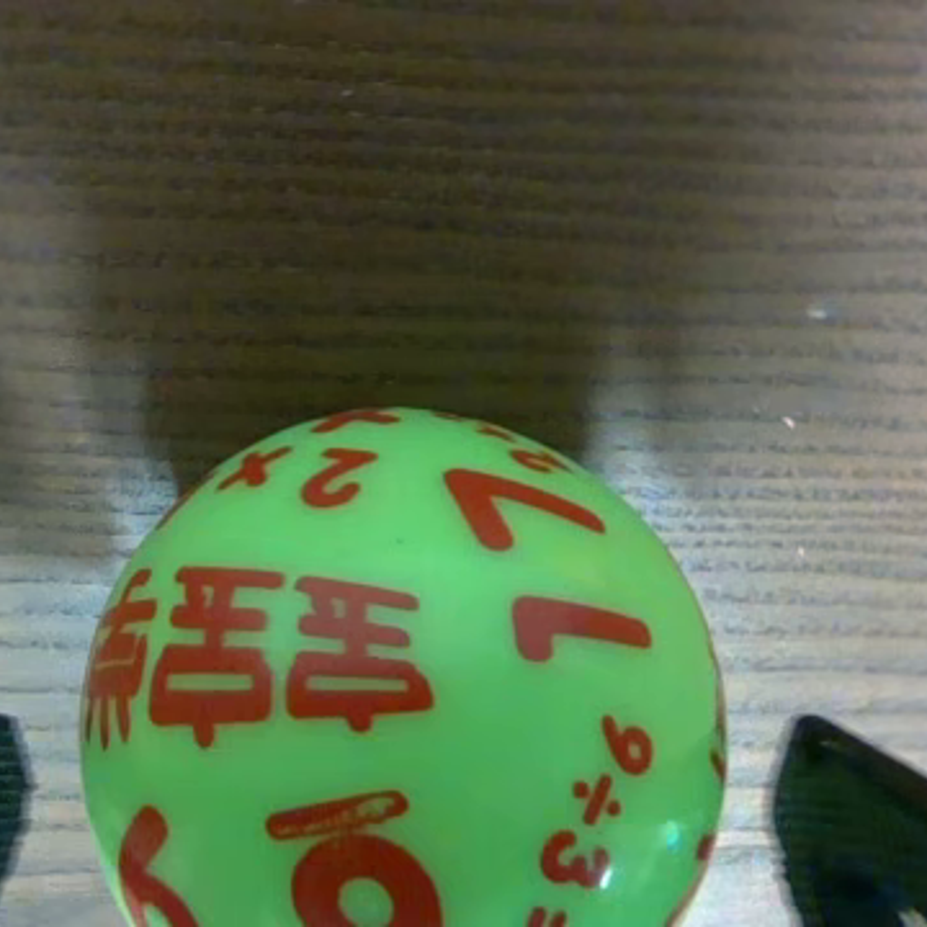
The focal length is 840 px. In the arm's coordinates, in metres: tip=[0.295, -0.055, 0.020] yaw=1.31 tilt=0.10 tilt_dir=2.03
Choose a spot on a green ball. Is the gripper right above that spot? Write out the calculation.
Green ball: at (405, 670)
Going straight down, the gripper lands at: (363, 604)
Gap right in the picture ≈ 0.001 m
Gap up in the picture ≈ 0.029 m (as if seen from straight overhead; perspective puts the point's pixel below the landing spot)
Picture right, in the arm's axes = (cos(yaw), sin(yaw)) = (cos(1.31), sin(1.31)) = (0.258, 0.966)
Picture up, in the arm's axes = (-sin(yaw), cos(yaw)) = (-0.966, 0.258)
Move = gap right × picture right + gap up × picture up = 0.001 × (0.258, 0.966) + 0.029 × (-0.966, 0.258) = (-0.028, 0.008) m
Goal = tip + move = (0.295, -0.055) + (-0.028, 0.008) = (0.267, -0.047) m
Length of the move = √((-0.028)² + 0.008²) = 0.029 m
Lined up (within 0.02 m)? 0.029 ≥ 0.02, so no
